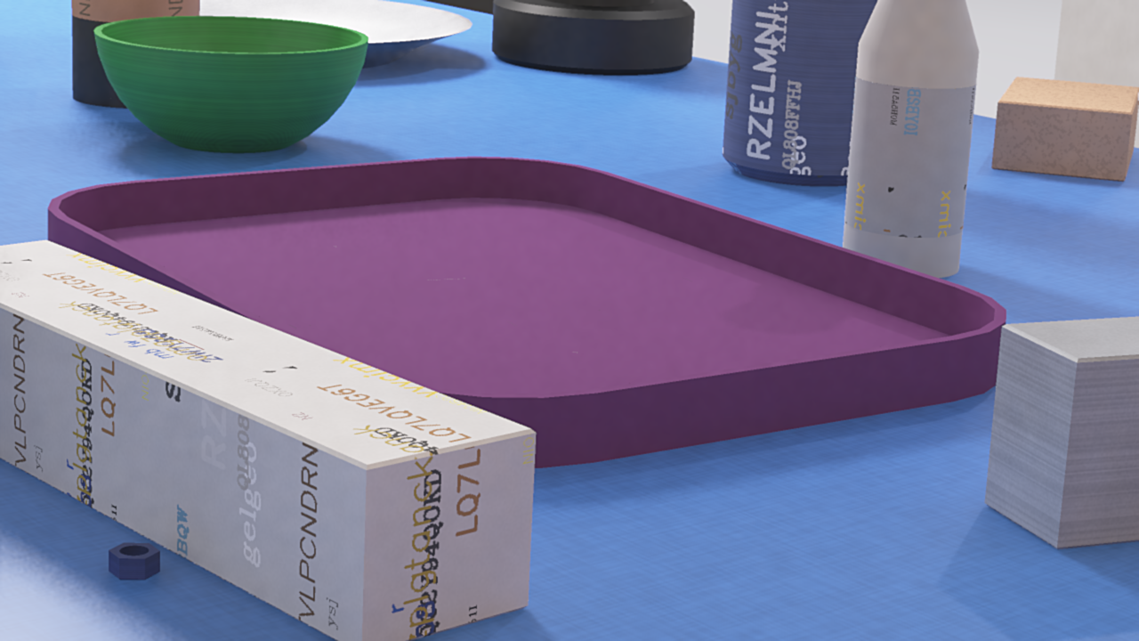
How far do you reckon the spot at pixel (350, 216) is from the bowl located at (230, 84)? Close to 0.120 metres.
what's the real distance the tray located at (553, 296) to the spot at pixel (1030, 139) I'd say 0.348 metres.
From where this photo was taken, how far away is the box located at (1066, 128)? Roughly 1.005 metres.
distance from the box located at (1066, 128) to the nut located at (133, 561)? Roughly 0.617 metres.
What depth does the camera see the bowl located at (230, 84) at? It's 0.933 metres away.
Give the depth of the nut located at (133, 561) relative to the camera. It's about 0.492 metres away.
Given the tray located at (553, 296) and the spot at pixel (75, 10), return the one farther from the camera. The spot at pixel (75, 10) is the more distant one.
